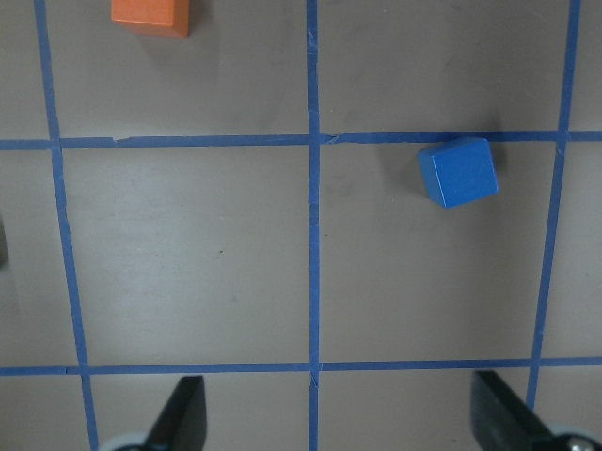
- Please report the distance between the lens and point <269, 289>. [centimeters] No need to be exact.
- 45 cm.
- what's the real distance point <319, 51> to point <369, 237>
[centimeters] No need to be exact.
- 18 cm.
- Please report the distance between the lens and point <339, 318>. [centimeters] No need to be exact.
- 46 cm.
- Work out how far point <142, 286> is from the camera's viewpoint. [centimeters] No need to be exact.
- 45 cm.
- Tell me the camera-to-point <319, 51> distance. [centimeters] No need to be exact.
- 40 cm.
